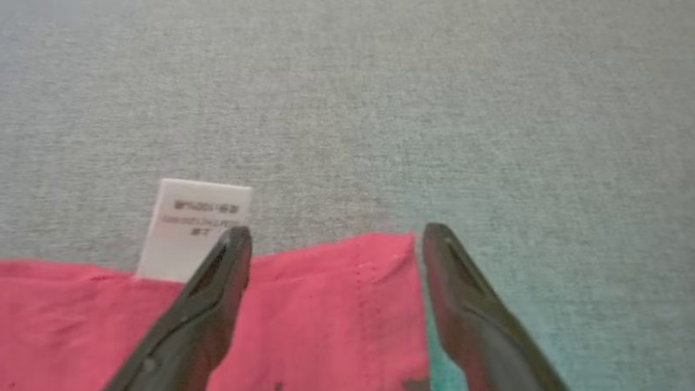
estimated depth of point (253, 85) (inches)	7.1
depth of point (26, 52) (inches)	7.6
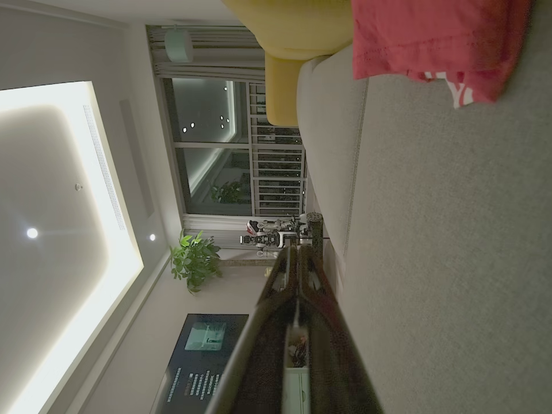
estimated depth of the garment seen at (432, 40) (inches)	6.3
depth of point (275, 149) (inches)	159.2
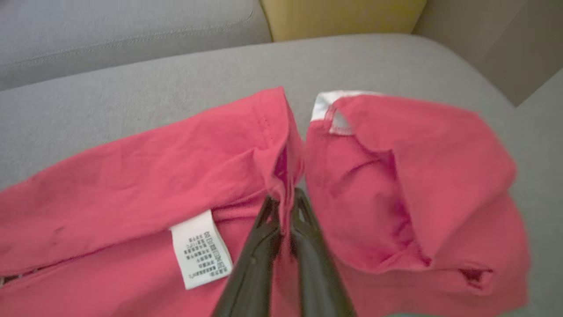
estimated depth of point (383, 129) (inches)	6.0
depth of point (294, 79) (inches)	10.4
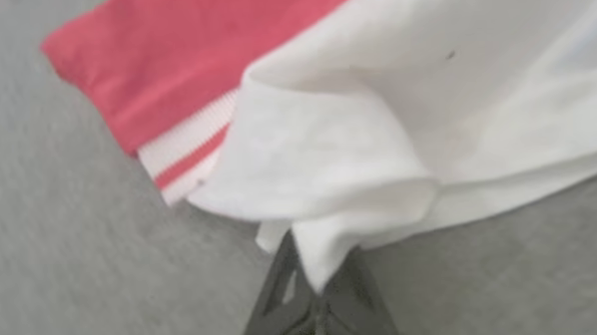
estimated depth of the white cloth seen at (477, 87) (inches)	4.0
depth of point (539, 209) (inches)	3.6
